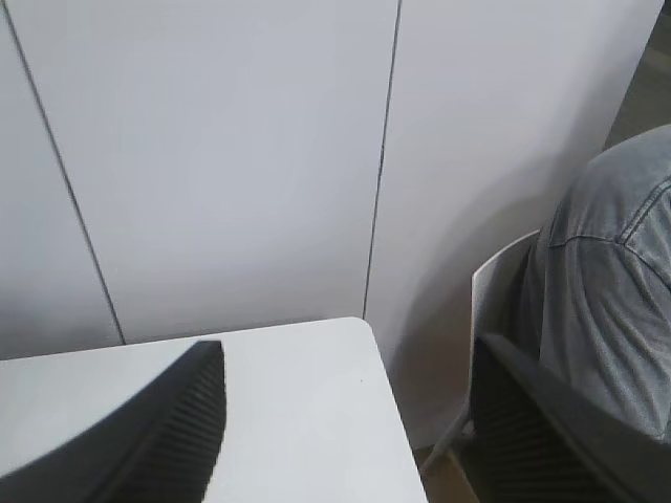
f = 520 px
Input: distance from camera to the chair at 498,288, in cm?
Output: Around 60.9 centimetres.
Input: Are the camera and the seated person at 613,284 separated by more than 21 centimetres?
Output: Yes.
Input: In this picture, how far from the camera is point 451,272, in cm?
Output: Around 83.0 centimetres.
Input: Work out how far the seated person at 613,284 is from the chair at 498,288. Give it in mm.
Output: Around 139 millimetres.
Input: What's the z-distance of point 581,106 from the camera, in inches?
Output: Around 27.2 inches.
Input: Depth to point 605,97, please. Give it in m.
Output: Around 0.693 metres.
